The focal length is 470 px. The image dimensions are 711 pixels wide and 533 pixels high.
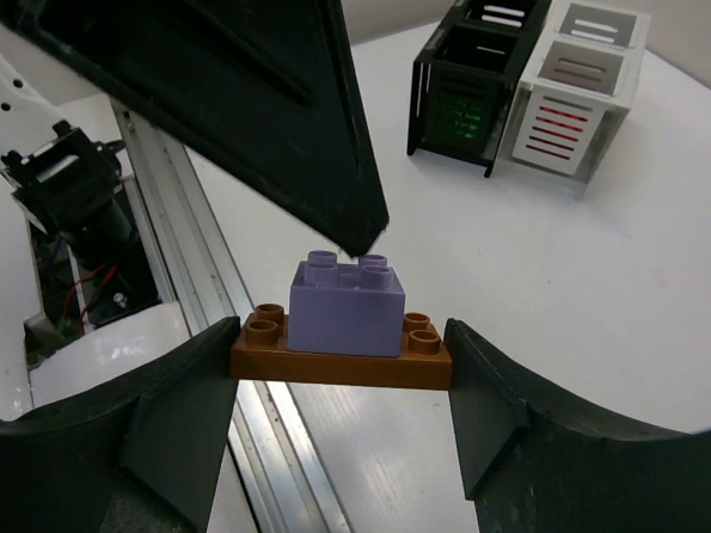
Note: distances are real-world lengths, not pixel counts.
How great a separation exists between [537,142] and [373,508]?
41.0 cm

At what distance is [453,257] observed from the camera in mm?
504

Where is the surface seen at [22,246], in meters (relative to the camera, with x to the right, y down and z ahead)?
(-0.379, -0.022, 0.532)

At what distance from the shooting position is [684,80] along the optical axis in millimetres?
665

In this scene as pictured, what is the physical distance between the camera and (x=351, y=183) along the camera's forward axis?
0.355 feet

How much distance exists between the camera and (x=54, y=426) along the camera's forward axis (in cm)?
6.4

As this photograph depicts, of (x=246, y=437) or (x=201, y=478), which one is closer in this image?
(x=201, y=478)

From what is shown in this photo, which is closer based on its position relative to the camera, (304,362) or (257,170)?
(257,170)

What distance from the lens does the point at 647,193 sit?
54.7 centimetres

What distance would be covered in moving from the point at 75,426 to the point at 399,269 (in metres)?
0.440

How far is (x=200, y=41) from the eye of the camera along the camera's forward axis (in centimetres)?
9.7

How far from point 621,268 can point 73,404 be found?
1.721 feet

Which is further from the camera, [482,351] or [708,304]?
[708,304]

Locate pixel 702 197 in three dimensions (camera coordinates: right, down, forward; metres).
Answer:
(0.406, -0.080, 0.538)

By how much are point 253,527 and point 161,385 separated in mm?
328

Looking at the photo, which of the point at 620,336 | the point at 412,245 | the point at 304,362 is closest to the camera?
the point at 304,362

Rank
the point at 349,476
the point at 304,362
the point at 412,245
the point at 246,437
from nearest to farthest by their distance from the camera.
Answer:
the point at 304,362 < the point at 349,476 < the point at 246,437 < the point at 412,245

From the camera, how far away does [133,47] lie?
9.4cm

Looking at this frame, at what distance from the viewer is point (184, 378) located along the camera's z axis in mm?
100

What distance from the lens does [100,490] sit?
68 millimetres

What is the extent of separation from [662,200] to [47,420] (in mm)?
629

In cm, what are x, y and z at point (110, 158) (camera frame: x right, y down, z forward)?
(-22.7, -10.0, 43.5)

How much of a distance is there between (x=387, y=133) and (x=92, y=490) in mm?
600
